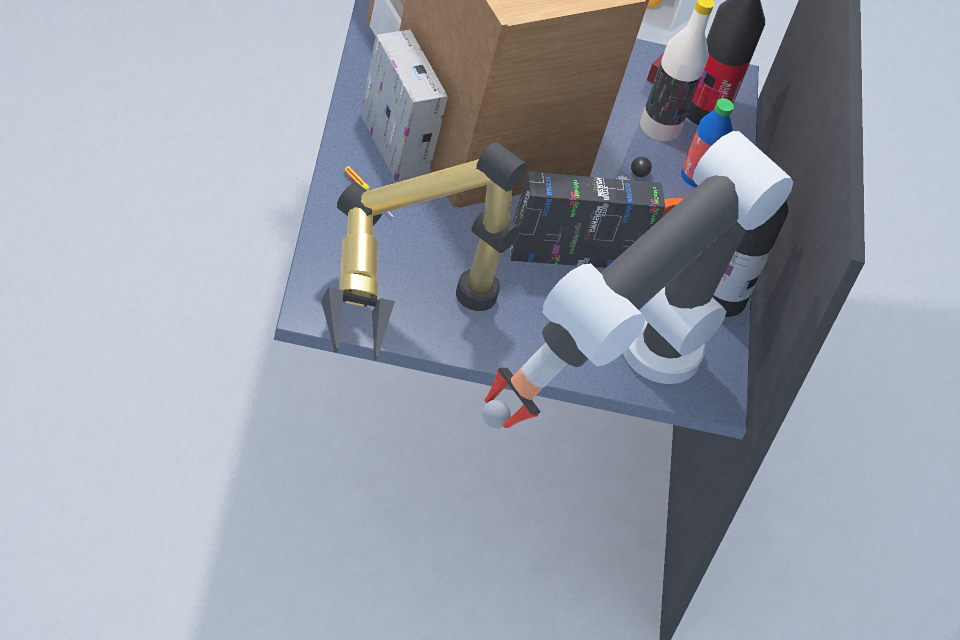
So which is further, the spot at pixel 825,112 or the spot at pixel 863,277? Use a full sentence.
=> Between the spot at pixel 825,112 and the spot at pixel 863,277, the more distant from the lens is the spot at pixel 863,277.
the depth at the box located at 403,104? [metres] Use a full sentence.
=> From the lens, the box located at 403,104 is about 3.28 m away.
Checking: how far is the spot at pixel 479,147 from the box located at 403,104? [metres] Use a full sentence.
=> As the crow flies, the spot at pixel 479,147 to the box located at 403,104 is 0.15 m.
